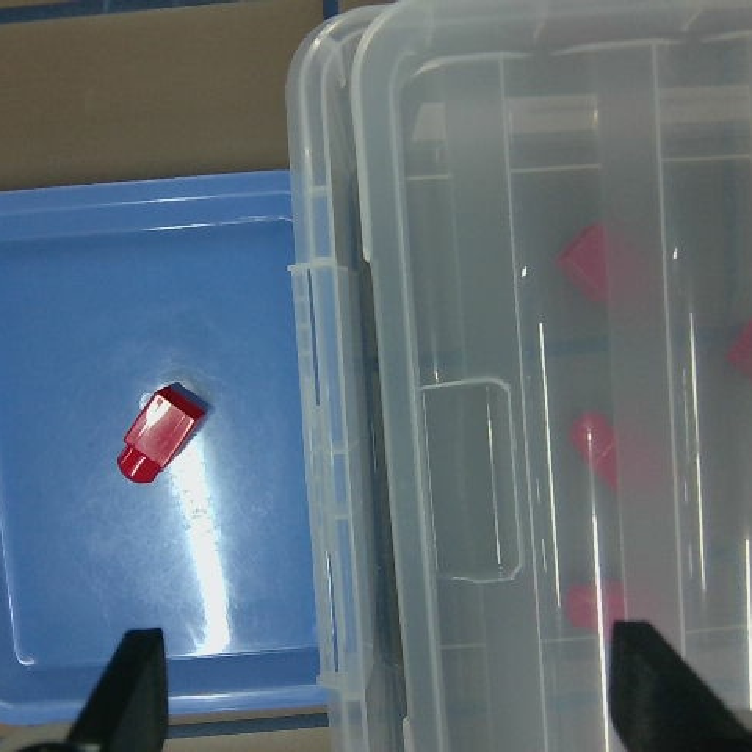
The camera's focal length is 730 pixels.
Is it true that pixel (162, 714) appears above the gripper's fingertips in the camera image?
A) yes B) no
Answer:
B
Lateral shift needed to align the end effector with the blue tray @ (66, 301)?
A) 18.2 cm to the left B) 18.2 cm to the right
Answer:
A
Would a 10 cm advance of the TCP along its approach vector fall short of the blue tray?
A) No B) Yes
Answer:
B
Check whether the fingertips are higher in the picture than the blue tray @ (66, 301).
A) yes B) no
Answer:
B
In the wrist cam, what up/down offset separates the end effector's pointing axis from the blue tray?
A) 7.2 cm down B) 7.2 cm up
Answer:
B
